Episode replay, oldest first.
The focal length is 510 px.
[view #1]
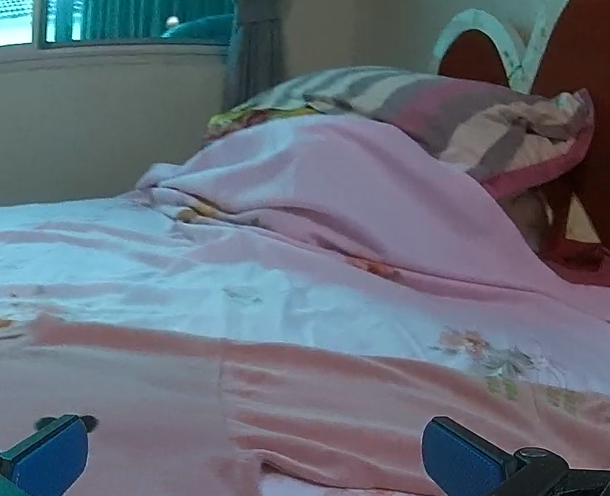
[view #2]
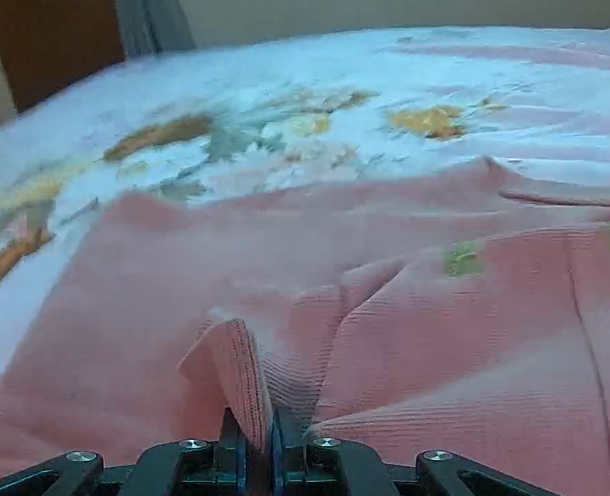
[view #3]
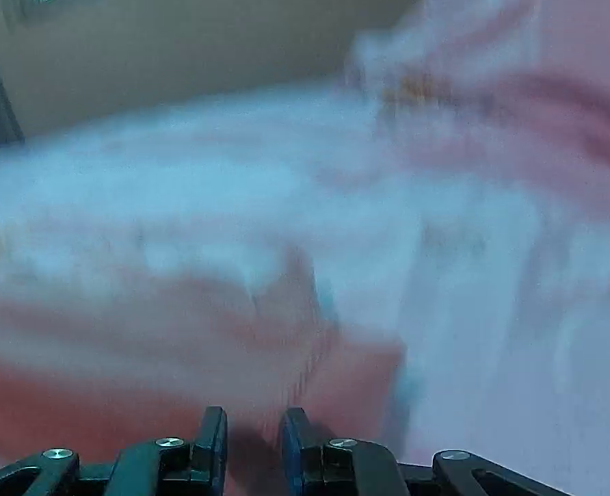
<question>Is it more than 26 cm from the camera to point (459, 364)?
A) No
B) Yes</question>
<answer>A)</answer>
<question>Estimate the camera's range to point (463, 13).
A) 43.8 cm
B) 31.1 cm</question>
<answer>A)</answer>
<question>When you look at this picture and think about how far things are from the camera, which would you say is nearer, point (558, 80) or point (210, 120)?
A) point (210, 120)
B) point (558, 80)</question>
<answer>B)</answer>
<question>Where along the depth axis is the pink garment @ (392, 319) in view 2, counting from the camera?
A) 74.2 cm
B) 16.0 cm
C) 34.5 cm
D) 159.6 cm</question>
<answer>B)</answer>
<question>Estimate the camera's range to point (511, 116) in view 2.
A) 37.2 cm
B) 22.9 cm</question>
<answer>A)</answer>
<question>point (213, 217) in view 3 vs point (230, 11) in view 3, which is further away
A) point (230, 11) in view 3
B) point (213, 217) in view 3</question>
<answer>A)</answer>
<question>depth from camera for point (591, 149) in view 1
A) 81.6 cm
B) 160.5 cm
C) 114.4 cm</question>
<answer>A)</answer>
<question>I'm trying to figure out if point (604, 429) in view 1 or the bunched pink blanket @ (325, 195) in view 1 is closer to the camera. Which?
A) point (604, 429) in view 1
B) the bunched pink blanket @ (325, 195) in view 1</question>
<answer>A)</answer>
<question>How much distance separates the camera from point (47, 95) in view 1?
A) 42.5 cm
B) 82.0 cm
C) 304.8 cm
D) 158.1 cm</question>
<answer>D)</answer>
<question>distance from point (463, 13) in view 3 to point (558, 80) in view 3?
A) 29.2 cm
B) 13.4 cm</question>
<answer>B)</answer>
